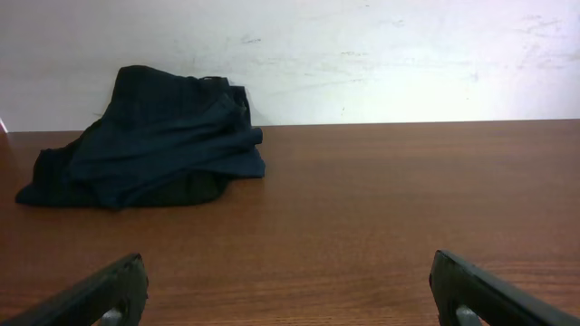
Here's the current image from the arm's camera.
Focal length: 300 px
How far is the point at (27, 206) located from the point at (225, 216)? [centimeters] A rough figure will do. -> 27 centimeters
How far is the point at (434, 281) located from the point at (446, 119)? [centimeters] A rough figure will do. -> 64 centimeters
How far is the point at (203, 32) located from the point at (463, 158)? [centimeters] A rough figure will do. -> 52 centimeters
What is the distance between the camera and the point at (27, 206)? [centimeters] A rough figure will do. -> 39 centimeters
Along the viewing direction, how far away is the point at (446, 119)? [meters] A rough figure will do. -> 0.65 meters
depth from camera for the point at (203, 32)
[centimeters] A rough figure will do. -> 54 centimeters
